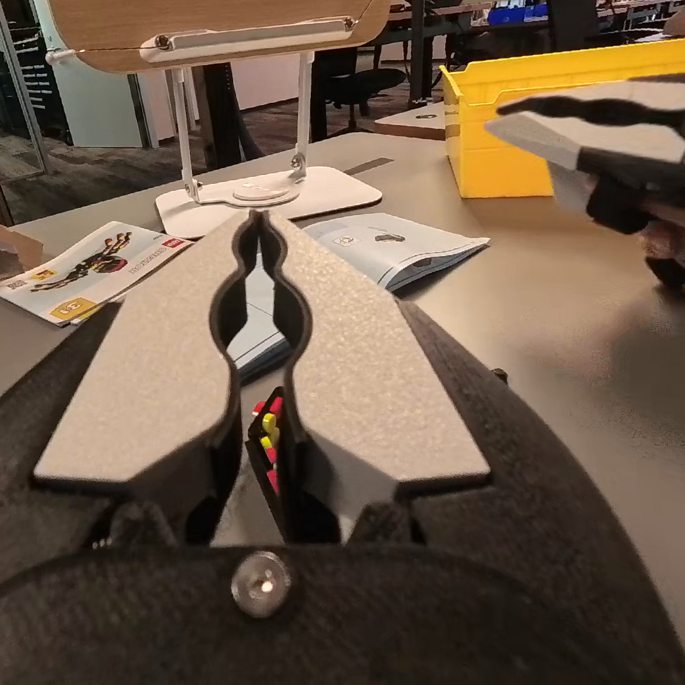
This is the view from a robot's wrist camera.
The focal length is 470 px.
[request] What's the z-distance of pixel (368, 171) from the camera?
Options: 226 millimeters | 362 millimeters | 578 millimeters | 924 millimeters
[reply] 578 millimeters
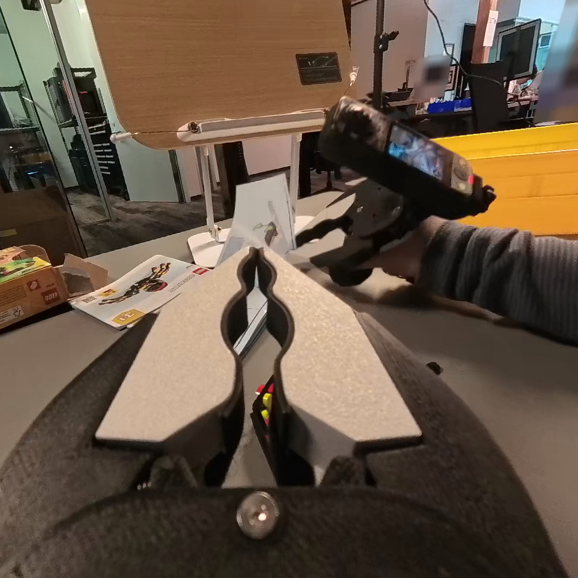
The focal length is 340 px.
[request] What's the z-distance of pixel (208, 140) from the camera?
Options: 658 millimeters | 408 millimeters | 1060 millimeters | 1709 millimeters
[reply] 408 millimeters
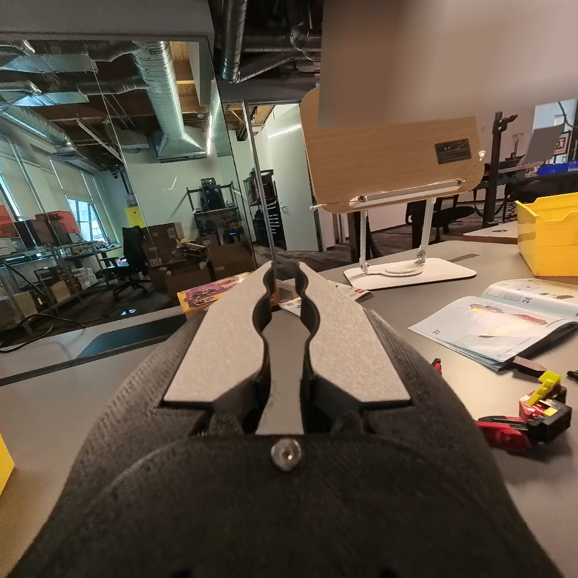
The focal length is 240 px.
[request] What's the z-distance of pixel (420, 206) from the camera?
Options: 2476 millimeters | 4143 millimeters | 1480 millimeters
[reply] 2476 millimeters
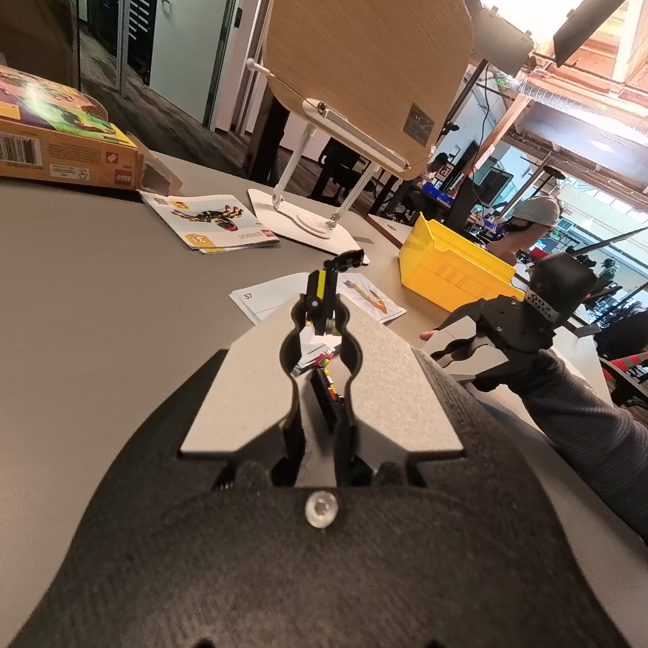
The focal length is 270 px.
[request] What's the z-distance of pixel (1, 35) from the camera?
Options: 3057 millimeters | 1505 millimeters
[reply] 1505 millimeters
